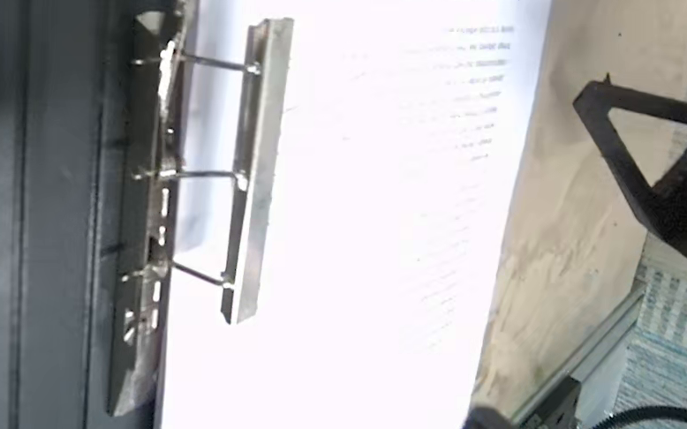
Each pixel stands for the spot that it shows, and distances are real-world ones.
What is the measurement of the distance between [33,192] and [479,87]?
20.3 cm

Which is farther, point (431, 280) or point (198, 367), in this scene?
point (431, 280)

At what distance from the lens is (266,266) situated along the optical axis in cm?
18.6

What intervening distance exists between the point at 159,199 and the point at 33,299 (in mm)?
36

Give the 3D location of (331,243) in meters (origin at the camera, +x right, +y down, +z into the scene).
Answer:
(-0.006, 0.008, 0.212)

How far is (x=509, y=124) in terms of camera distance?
1.013ft

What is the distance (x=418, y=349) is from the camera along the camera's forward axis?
30.1 cm

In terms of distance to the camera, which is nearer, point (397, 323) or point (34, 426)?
point (34, 426)

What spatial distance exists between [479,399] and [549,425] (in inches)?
6.44

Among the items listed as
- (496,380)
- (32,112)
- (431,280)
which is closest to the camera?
(32,112)

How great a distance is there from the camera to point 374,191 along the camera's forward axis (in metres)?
0.225

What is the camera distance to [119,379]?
0.492ft

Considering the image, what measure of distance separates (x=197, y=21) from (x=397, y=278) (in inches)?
6.09

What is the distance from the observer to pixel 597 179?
46.8 centimetres

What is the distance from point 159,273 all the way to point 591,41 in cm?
30.8

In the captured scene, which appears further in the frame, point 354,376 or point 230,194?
point 354,376

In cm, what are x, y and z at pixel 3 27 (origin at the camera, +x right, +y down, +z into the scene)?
(-6.3, -3.2, 9.6)

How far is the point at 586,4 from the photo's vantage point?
34.9 cm

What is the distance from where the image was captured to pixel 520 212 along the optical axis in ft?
1.181

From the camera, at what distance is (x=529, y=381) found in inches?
18.96

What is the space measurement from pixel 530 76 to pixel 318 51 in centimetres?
16.9

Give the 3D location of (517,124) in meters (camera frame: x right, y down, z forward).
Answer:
(0.080, -0.044, 0.319)

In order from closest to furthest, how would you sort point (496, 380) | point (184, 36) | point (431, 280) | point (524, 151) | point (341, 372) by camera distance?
point (184, 36) → point (341, 372) → point (431, 280) → point (524, 151) → point (496, 380)
